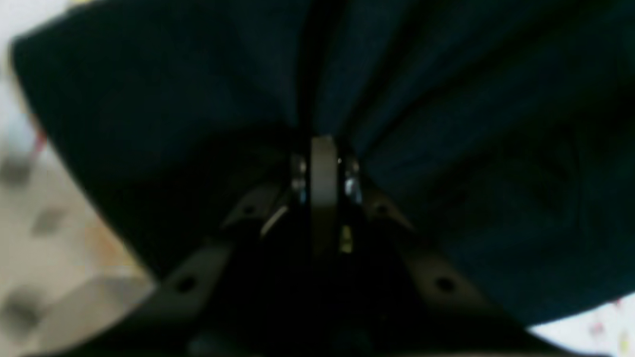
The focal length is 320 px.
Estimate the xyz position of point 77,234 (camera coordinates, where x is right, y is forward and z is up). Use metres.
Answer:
(-0.083, 0.112, -0.019)

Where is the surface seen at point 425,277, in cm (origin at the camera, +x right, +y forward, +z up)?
(2.1, 6.4, -2.0)

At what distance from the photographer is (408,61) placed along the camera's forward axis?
124mm

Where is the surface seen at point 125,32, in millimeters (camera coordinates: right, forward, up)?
(-66, 110, 50)

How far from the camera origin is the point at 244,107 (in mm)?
115

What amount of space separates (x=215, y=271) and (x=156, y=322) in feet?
0.046

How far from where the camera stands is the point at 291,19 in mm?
119

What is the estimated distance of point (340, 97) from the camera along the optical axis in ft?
0.389

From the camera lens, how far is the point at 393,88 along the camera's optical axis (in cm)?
12.2

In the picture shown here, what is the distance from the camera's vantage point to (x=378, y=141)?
12.1 centimetres

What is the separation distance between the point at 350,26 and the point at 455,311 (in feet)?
0.336

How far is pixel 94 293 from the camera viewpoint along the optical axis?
11.2cm

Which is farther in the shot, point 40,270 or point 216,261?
point 40,270

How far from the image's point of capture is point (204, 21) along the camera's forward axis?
11.2 cm

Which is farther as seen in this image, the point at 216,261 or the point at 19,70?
the point at 19,70

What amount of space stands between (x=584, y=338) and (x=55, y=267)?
219 mm

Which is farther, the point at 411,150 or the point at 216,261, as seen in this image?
the point at 411,150

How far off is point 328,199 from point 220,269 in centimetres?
4.2

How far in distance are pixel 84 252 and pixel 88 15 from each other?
0.275 feet

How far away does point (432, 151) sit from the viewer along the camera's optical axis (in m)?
0.126
